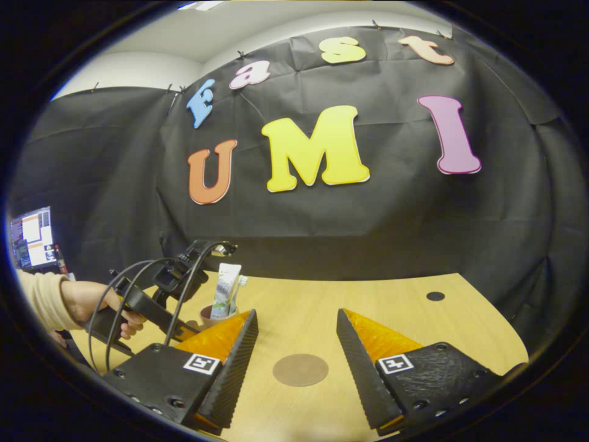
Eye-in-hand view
does the camera sit more than 10cm from the coaster located at (300,369)
Write 1 for yes and 0 for no.

1

Find the distance between the point at (416,165) and the camera. (in centimeters)

45.4

How far from the camera would you say the point at (316,258) is? (in centimeters)

62.2

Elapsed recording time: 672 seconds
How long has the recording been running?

The recording has been running for 672 seconds.

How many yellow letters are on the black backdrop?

Two yellow letters.

Of the point at (219,328) and the point at (410,258), is the latter farther from the camera? Write 1 for yes and 0 for no.

1

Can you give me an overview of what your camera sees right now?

I see a light wooden table in front of a black cloth backdrop with colourful letters spelling 'Fast UMI' on it. On the left, a person's hand is holding a black device with cables, near a cup with a tube standing in it. My two gripper fingers are in the foreground, with a round brown disc on the table between them.

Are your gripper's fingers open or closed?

My gripper's fingers are open.

